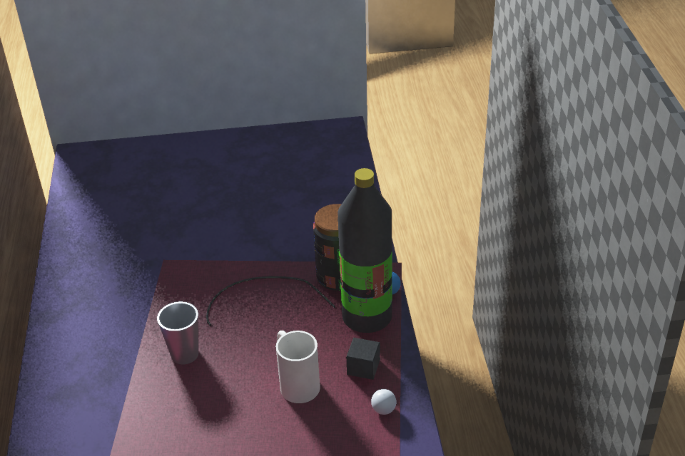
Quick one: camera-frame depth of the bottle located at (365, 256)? ~1.66 metres
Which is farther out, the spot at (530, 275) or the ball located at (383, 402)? the spot at (530, 275)
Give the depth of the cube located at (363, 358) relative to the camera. ~1.67 metres
